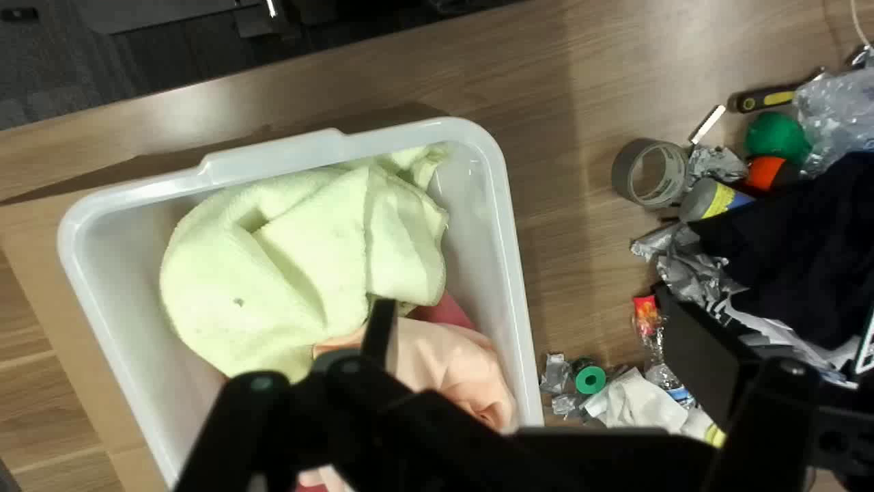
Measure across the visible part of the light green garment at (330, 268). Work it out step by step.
Actual size ≈ 20.4 cm
Edge pixels: (162, 304), (441, 246)
Apparent size = √((441 − 162)² + (304 − 246)²) = 285 px
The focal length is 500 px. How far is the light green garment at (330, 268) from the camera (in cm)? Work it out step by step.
Distance = focal length × actual size ÷ apparent size = 500 × 20.4 ÷ 285 = 35.8 cm
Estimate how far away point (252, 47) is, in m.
1.297
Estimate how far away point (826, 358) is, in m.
0.724
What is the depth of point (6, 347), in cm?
66.8
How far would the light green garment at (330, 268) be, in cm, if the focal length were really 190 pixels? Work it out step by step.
Distance = focal length × actual size ÷ apparent size = 190 × 20.4 ÷ 285 = 13.6 cm
